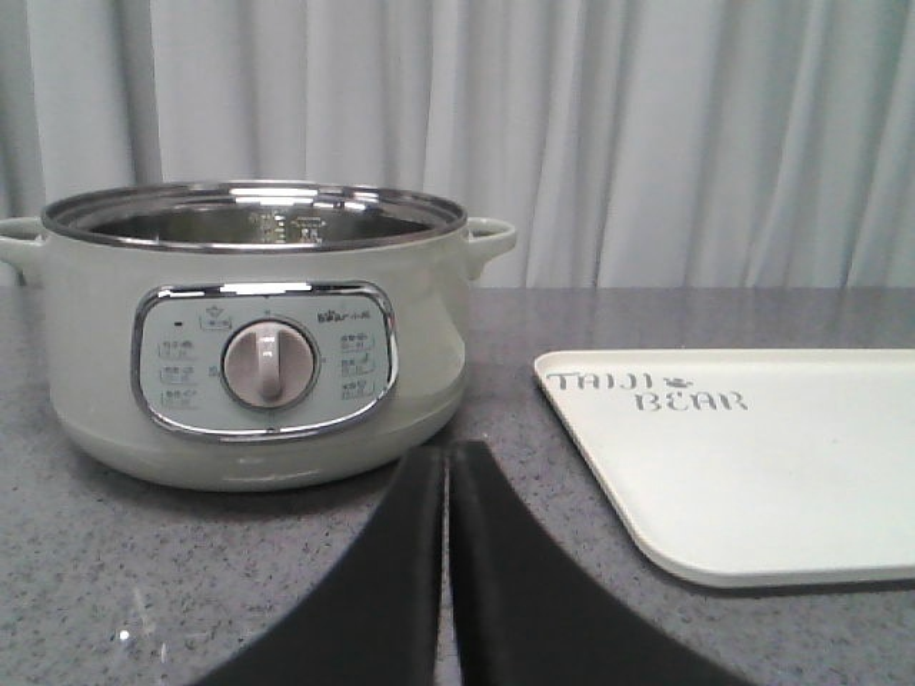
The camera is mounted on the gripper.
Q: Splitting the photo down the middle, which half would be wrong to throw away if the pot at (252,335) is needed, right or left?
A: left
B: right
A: A
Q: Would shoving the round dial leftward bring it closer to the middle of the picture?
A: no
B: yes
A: A
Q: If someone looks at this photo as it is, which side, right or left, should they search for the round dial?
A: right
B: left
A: B
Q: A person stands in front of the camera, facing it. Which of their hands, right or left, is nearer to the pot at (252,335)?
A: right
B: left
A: A
